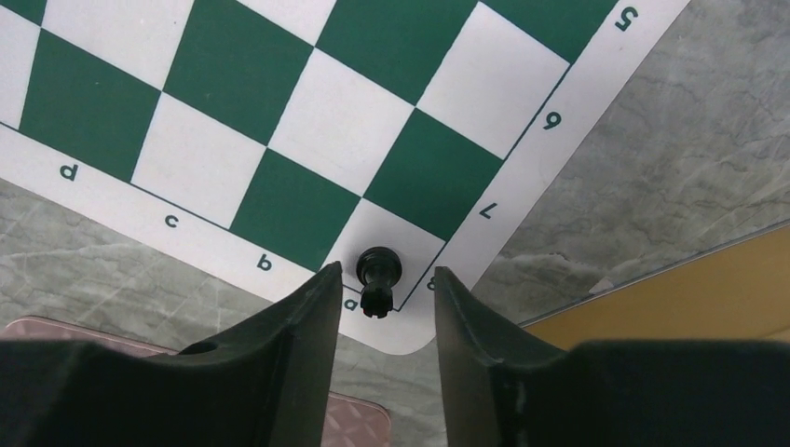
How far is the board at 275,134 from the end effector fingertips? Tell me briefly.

Measured from the fingertips, the board at 275,134 is 6.2 cm away.

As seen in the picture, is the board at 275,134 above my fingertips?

Yes.

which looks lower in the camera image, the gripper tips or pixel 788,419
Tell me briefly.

In the camera image, pixel 788,419 appears lower than the gripper tips.

